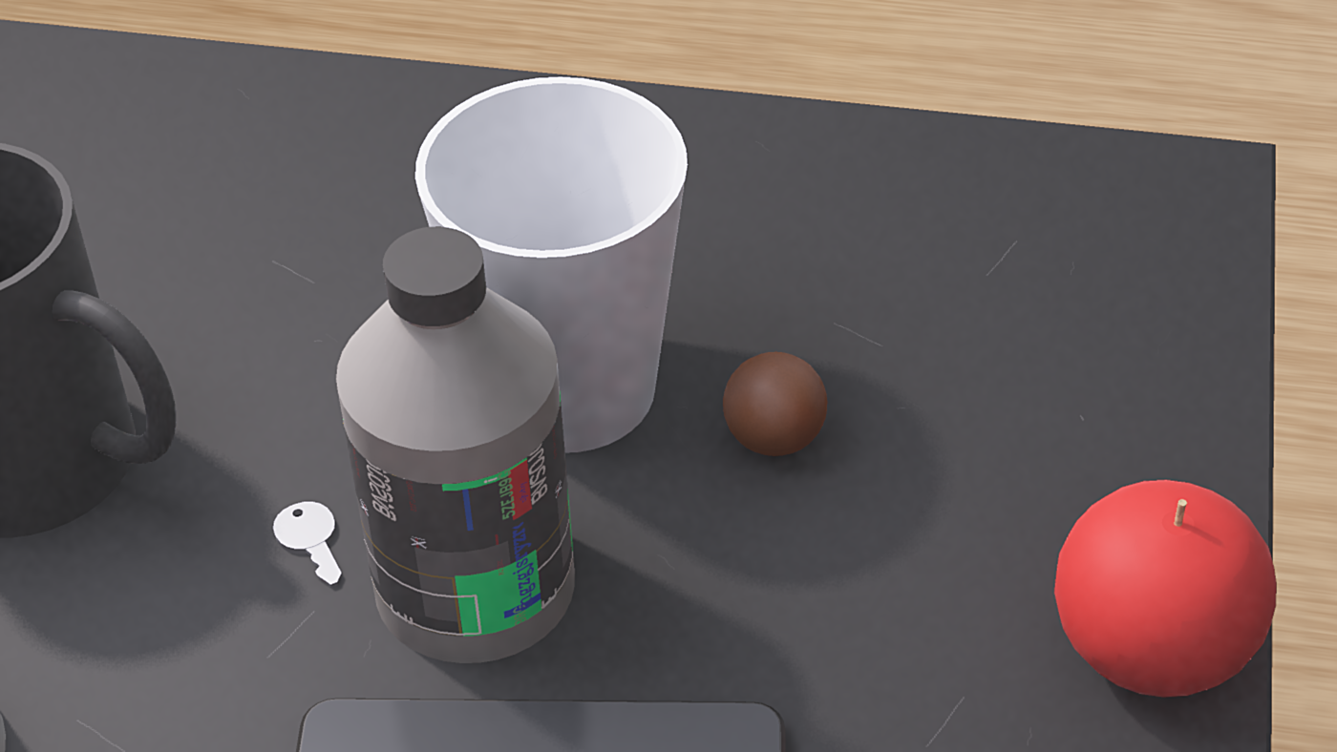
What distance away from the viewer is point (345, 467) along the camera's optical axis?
859 mm

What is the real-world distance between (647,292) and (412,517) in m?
0.12

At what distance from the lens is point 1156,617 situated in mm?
738

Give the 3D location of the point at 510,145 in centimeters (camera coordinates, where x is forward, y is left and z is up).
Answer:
(84.5, 5.6, 8.2)

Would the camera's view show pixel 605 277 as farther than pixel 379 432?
Yes

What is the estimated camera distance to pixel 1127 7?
6.645 feet

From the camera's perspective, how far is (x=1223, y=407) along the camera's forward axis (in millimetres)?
870

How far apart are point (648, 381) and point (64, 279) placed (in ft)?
0.68

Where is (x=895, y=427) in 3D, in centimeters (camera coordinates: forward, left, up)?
(86.7, -8.3, -1.9)

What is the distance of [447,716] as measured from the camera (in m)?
0.77

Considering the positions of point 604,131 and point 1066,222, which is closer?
point 604,131

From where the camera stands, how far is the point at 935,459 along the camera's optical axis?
0.86 m

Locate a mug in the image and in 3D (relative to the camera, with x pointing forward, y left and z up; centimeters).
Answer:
(63, 363), at (80.0, 20.4, 0.4)

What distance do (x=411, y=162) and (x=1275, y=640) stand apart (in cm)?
81.5

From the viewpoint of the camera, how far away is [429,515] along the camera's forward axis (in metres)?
0.74

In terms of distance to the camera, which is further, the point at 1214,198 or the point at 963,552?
the point at 1214,198

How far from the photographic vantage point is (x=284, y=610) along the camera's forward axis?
815 millimetres

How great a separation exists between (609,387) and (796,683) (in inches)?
4.98

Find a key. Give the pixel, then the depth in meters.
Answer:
[309,537], 0.833 meters
